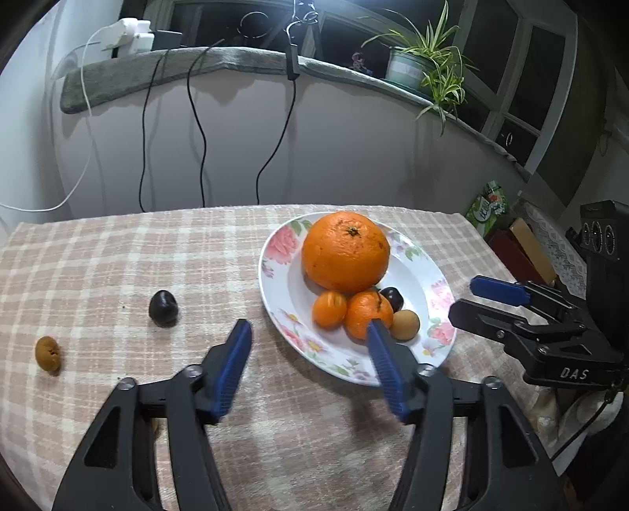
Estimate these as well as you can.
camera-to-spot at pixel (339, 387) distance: 15.3 centimetres
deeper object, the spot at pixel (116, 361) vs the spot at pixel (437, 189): the spot at pixel (437, 189)
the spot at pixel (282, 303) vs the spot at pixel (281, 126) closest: the spot at pixel (282, 303)
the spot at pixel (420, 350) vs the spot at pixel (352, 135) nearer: the spot at pixel (420, 350)
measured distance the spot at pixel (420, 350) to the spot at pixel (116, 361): 22.5 centimetres
